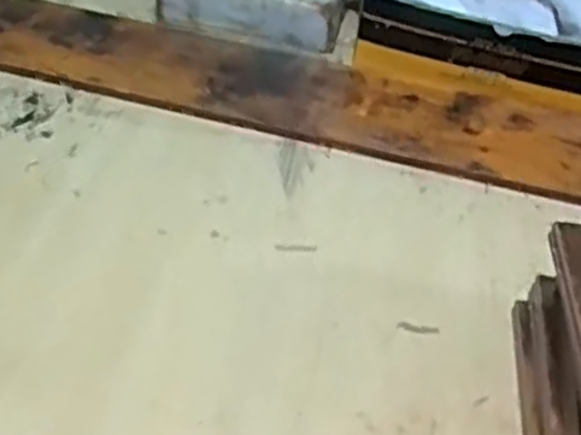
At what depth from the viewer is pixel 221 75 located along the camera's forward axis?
2.925 ft

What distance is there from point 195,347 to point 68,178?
22.7cm

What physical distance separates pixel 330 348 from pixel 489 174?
0.880 feet

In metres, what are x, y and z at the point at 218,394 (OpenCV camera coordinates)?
(-0.053, 0.130, 0.610)

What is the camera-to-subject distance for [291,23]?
0.930 meters

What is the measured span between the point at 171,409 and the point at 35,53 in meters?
0.461

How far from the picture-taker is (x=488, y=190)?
0.802 m

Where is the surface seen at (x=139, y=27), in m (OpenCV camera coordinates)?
(-0.170, -0.214, 0.934)

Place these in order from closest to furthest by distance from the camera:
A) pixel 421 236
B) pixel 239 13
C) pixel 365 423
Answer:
1. pixel 365 423
2. pixel 421 236
3. pixel 239 13

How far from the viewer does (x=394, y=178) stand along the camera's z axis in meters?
0.806

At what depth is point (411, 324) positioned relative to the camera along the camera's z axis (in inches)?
26.49

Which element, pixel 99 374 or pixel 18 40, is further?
pixel 18 40

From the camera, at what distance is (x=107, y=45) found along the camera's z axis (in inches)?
35.27

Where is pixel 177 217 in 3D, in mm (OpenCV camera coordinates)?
(-100, 0, 736)

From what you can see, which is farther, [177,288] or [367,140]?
[367,140]

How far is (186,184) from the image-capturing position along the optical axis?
2.510 ft

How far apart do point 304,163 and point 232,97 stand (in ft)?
0.380

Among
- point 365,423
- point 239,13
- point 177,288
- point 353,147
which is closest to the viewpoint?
point 365,423

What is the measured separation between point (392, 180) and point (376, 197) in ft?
0.105

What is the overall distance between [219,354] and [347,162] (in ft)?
0.891

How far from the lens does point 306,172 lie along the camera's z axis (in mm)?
804

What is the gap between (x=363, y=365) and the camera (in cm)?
64.1

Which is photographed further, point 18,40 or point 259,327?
point 18,40
